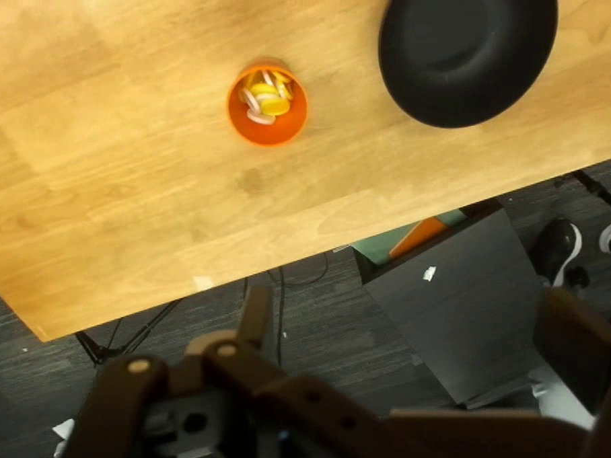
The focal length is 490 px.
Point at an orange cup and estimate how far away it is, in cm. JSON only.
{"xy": [264, 135], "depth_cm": 49.9}
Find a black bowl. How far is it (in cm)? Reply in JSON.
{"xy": [465, 48], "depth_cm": 52.5}
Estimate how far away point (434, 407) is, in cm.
208.8
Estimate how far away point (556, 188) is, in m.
1.544
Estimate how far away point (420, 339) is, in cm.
116.5
